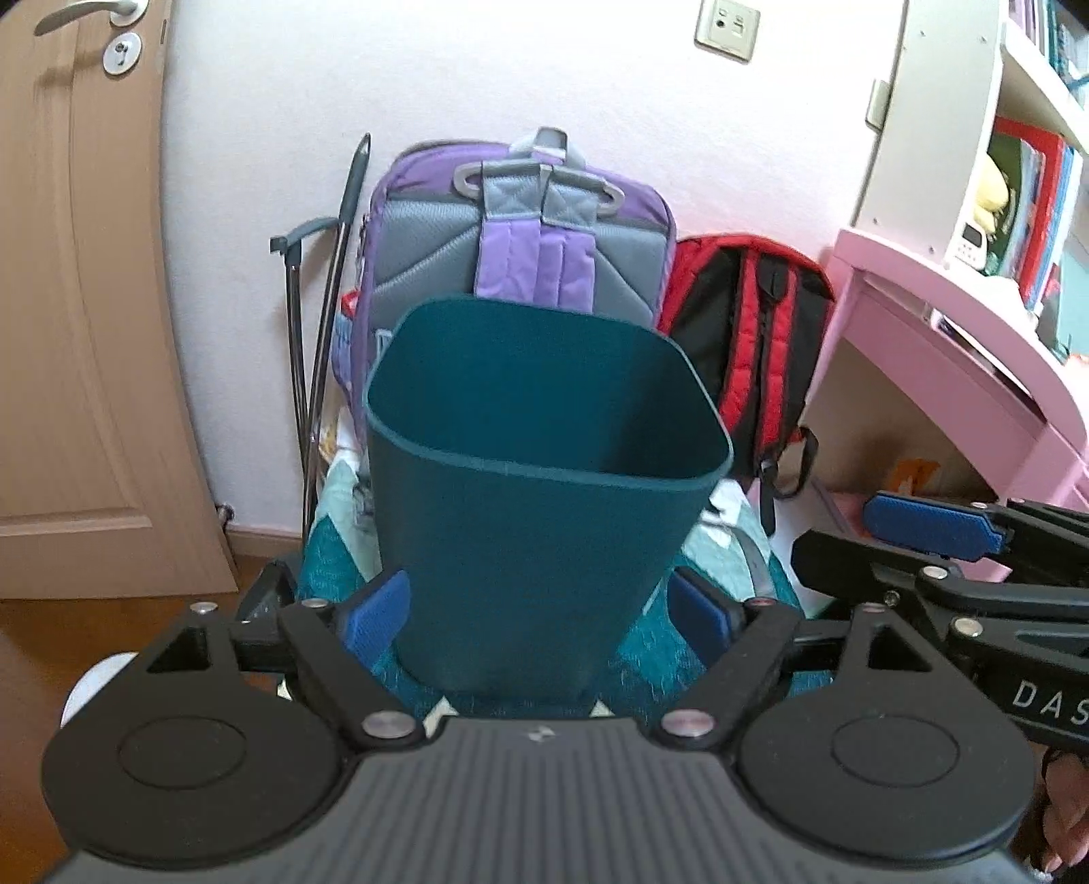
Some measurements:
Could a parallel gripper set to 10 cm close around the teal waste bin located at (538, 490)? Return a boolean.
false

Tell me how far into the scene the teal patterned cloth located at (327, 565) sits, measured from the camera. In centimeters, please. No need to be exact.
approximately 50 cm

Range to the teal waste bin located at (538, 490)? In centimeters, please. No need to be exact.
approximately 24 cm

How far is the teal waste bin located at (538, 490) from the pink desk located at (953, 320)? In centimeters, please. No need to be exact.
approximately 52 cm

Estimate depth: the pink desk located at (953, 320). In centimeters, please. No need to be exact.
approximately 42 cm

